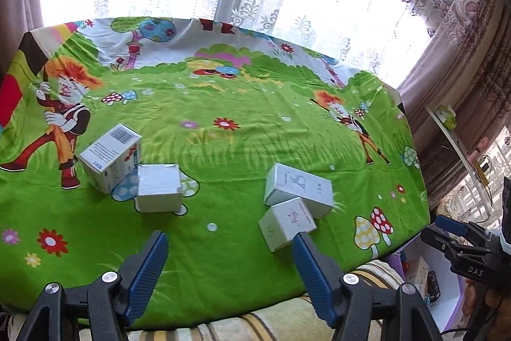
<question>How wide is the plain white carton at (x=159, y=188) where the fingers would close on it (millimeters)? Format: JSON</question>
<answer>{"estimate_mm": 44}</answer>
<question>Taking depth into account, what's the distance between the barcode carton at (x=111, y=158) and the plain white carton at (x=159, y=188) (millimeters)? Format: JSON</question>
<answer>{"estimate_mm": 62}</answer>
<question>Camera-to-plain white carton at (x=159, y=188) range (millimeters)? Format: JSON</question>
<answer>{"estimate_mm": 202}</answer>
